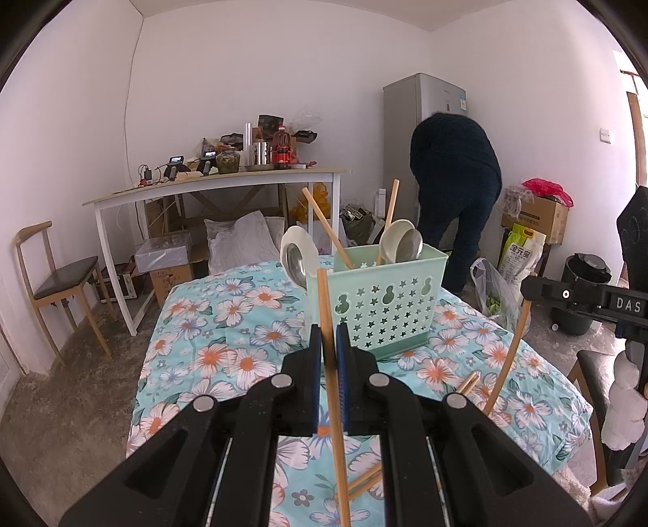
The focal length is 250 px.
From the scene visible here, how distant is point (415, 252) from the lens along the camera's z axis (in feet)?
0.935

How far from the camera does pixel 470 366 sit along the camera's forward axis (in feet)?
0.938

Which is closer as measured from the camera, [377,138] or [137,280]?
[137,280]

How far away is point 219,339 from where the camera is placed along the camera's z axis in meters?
0.324

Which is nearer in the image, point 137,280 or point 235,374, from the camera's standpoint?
point 235,374

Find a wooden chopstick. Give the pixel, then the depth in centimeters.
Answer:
(330,365), 10.8 centimeters

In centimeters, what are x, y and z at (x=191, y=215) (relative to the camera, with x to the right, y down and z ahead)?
(-112.5, -48.7, 186.1)

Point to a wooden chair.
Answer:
(53, 284)

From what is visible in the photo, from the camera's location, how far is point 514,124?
1.290 m

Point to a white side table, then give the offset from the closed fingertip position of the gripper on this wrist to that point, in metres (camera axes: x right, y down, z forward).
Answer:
(220, 181), offset (-0.401, -0.390, 0.727)

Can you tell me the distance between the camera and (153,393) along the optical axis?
233mm

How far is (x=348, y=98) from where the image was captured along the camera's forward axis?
6.298 ft

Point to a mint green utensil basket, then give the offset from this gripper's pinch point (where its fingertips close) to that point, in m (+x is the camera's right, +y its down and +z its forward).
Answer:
(383, 300), offset (0.068, -0.003, 0.150)

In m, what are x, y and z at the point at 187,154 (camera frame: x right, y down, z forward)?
(-1.179, -1.023, 1.737)

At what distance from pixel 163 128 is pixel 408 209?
2.305 m

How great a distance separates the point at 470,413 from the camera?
2.23 inches

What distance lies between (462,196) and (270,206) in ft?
4.704

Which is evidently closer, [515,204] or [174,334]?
[174,334]

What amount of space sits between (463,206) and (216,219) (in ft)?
5.127

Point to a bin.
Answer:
(572, 322)

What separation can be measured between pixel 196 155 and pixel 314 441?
1973mm

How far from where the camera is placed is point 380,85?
1.926 m

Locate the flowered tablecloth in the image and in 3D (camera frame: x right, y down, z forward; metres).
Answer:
(227, 333), at (-0.142, 0.087, 0.338)
